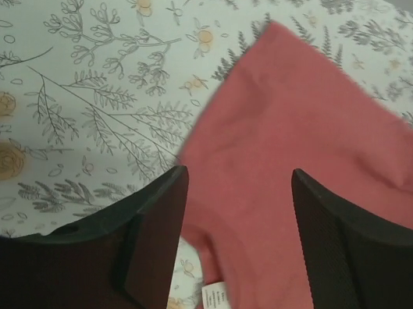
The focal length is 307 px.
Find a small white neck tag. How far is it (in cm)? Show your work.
Location: (217, 299)
Endpoints: (202, 302), (227, 296)
Span in the image = √((227 - 202)² + (302 - 296)²) = 26 px
True span ≈ 2.4 cm
Distance = focal length · true span / span in the image = 307 · 2.4 / 26 = 28.3 cm
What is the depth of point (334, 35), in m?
0.336
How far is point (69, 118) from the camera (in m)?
0.231
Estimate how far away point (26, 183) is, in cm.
21.9
